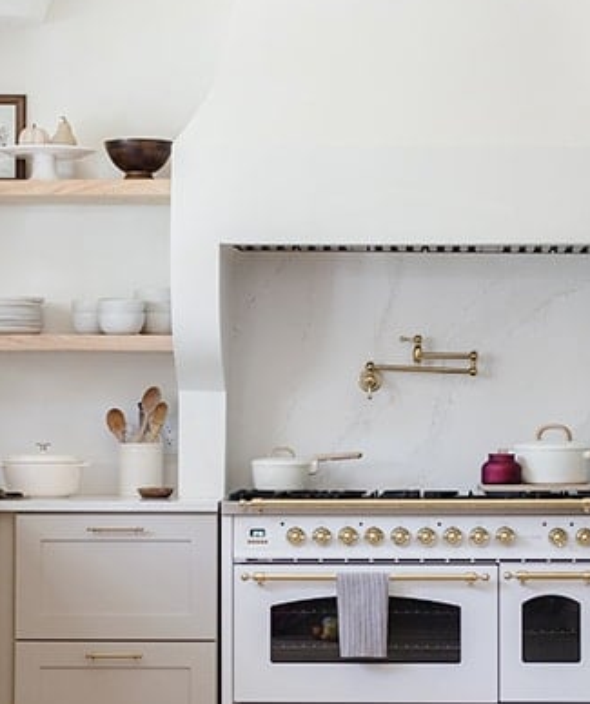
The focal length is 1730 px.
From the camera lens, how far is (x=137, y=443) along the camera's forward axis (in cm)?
531

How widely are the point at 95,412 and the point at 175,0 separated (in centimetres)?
132

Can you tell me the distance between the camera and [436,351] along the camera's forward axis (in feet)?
17.8

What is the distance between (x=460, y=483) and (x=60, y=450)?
4.13 ft

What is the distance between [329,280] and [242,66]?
2.42 feet

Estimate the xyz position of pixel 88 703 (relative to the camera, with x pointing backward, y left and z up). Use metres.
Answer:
(-4.88, 0.59, -0.99)

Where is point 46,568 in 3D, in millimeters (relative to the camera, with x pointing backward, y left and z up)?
(-4895, 702, -612)

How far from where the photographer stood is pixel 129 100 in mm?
5513

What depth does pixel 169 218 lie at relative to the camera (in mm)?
5457

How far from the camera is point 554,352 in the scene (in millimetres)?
5390

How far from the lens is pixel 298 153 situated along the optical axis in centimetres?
504

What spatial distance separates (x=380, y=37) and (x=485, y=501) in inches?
55.1

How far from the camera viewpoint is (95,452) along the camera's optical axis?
17.9 ft

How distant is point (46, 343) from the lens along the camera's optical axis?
5.19m

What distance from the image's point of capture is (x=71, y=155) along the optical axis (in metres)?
5.32

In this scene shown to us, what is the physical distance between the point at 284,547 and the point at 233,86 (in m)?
1.35

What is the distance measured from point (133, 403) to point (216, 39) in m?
1.17

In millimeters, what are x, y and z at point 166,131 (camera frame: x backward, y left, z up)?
(-5499, 403, 689)
